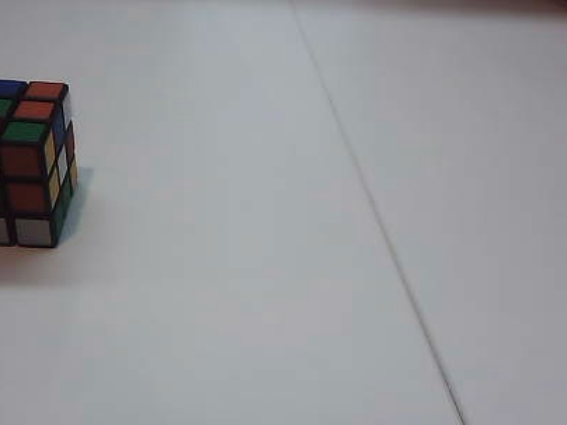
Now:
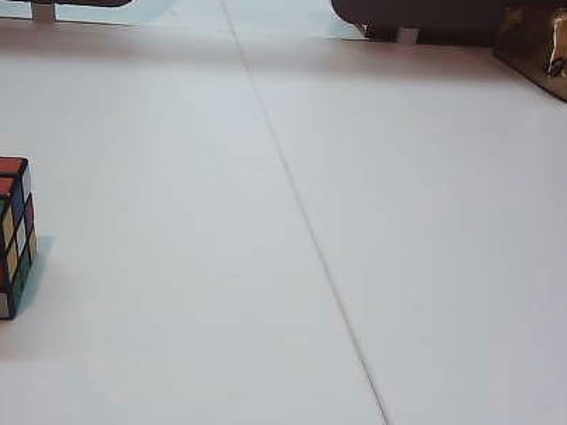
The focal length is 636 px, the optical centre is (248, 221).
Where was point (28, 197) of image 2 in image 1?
[69, 124]
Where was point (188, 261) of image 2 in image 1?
[230, 195]
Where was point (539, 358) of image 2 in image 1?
out of view
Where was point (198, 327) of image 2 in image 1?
[241, 260]
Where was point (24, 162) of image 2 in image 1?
[64, 87]
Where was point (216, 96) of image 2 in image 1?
[258, 30]
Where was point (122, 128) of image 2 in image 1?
[162, 61]
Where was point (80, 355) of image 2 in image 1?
[122, 284]
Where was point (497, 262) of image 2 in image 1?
[554, 203]
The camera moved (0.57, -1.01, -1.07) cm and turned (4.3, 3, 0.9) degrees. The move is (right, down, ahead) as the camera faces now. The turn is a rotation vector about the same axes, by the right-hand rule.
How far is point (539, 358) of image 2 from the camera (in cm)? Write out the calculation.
In image 1: out of view, so can't triangulate
Depth by eye ≈ 32.3 cm
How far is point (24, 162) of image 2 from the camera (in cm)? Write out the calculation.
In image 1: (64, 87)
Lens distortion: small
With the camera's turn undone = (64, 87) rotated by (-4.3, -3, -0.9) degrees = (28, 138)
Parallax in y = 138 - 162 = -24 px
Pixels from centre = 138 - 221 = -83 px
Depth = (focal length · move down - pixels from centre · move ahead) / parallax = (636 · (-1.01) - (-83) · (-1.07)) / (-24) = (-642.36 - 88.81) / (-24) = -731.17 / (-24) = 30.5 cm
